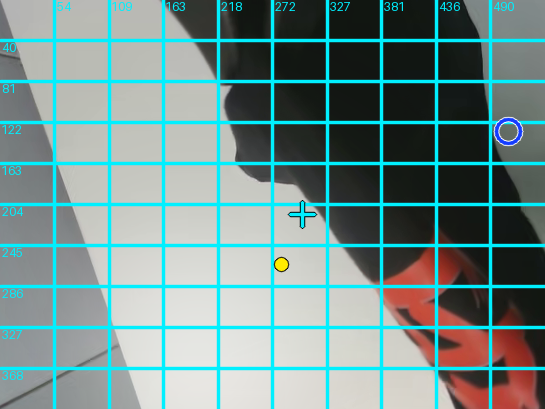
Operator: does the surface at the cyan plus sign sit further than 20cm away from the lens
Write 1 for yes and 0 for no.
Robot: 1
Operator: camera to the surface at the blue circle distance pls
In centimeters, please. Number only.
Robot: 38.6
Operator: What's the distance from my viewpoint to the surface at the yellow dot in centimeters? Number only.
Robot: 45.0
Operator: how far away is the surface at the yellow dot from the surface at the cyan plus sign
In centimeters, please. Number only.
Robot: 4.6
